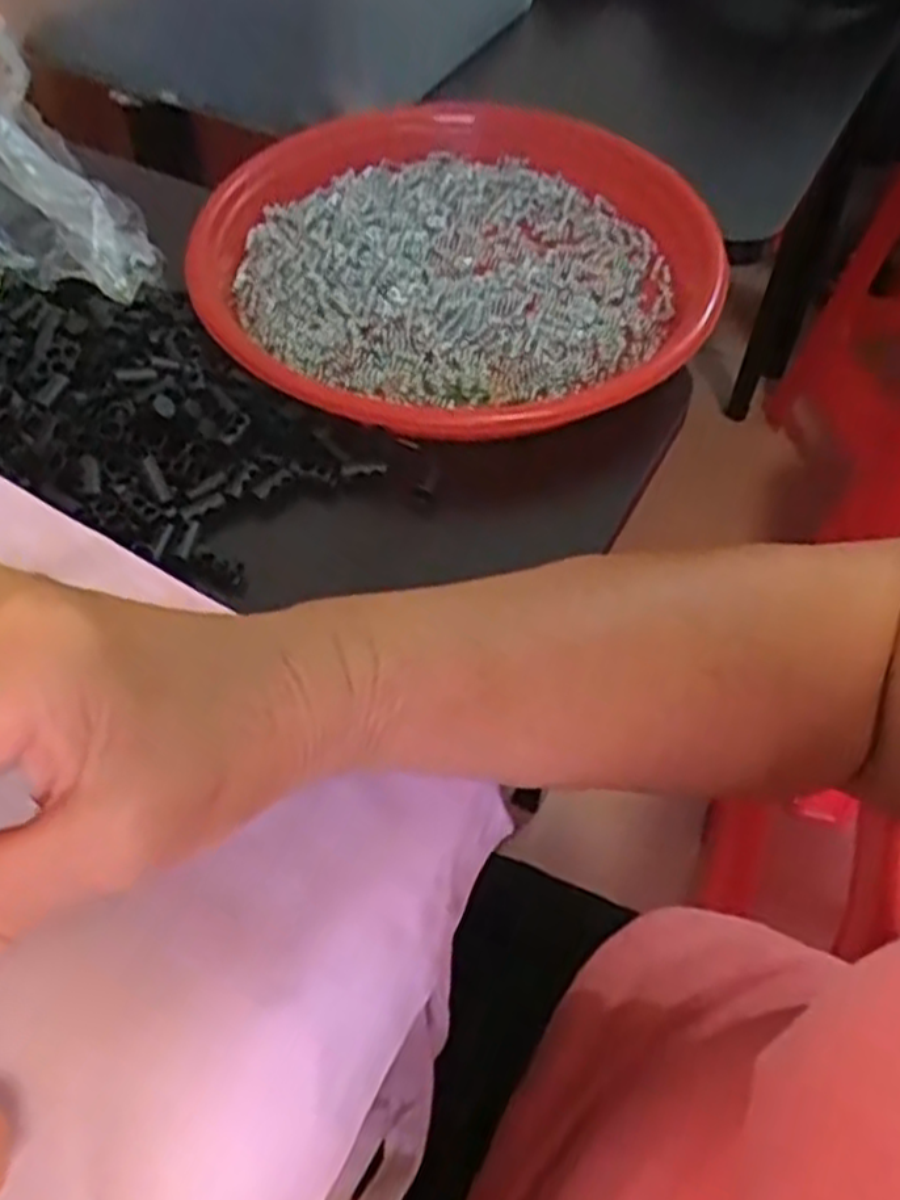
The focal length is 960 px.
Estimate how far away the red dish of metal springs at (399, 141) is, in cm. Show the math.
Endpoints: (185, 271), (730, 271)
True size ≈ 25.4 cm
Size in pixels = 730 - 185 = 545 px
Depth = focal length × true size / size in pixels = 960 × 25.4 / 545 = 44.7 cm
